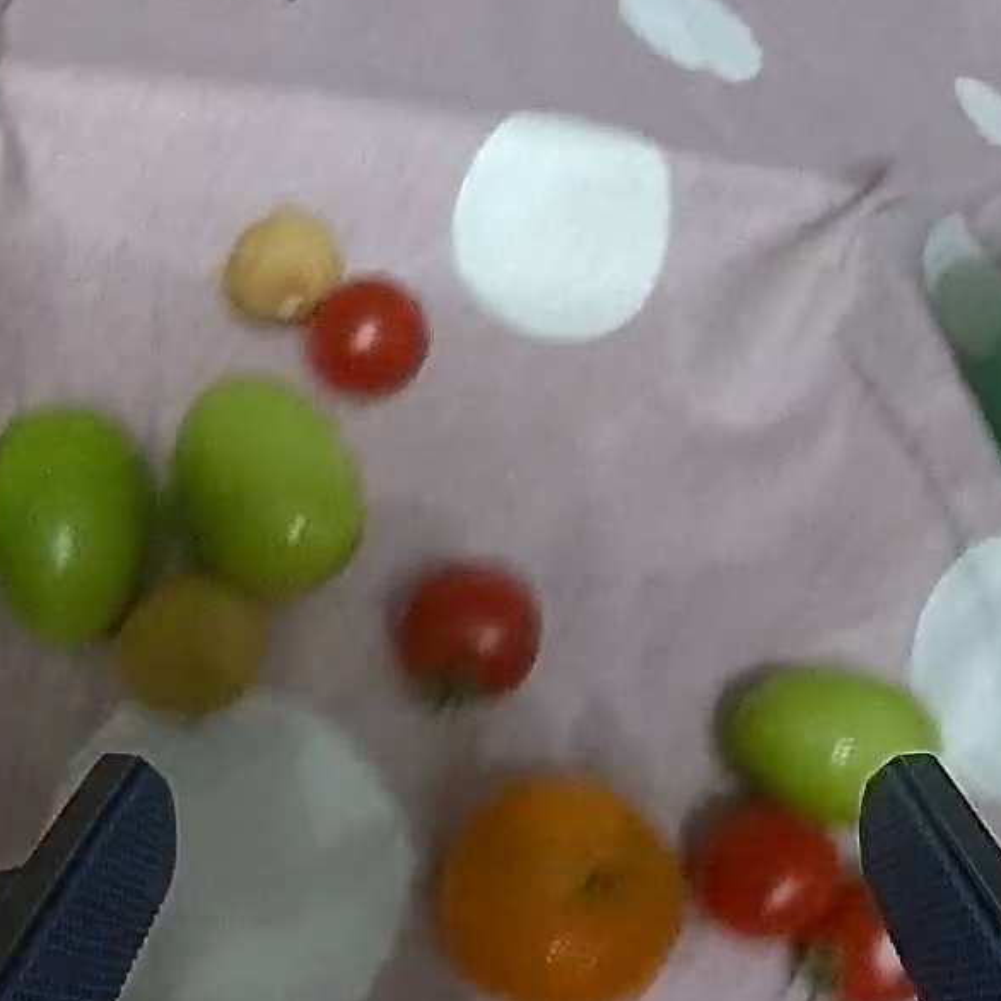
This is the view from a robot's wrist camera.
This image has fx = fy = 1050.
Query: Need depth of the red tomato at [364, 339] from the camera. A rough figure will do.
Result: 24 centimeters
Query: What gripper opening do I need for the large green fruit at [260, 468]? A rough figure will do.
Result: 4 centimeters
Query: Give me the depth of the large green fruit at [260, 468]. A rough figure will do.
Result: 19 centimeters
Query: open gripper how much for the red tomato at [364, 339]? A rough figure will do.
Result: 3 centimeters
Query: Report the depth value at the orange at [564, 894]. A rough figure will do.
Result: 17 centimeters
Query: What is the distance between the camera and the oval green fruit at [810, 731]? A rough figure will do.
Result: 21 centimeters
